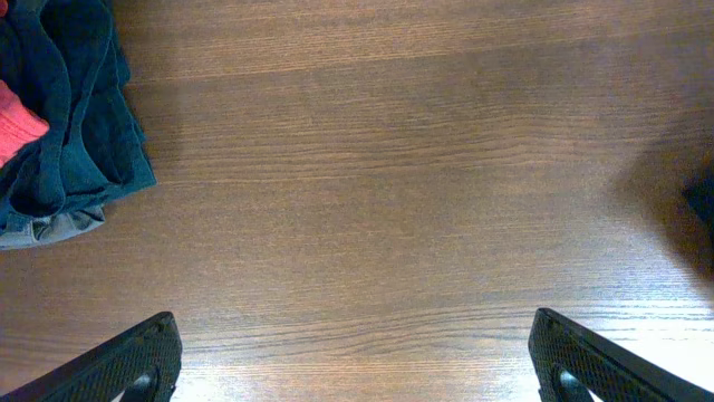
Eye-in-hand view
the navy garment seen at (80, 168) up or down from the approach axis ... down
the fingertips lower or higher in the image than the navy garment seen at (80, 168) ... lower
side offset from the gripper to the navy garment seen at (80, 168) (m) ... left: 0.23
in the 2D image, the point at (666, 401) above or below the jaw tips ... below
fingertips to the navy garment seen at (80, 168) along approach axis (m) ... 0.21
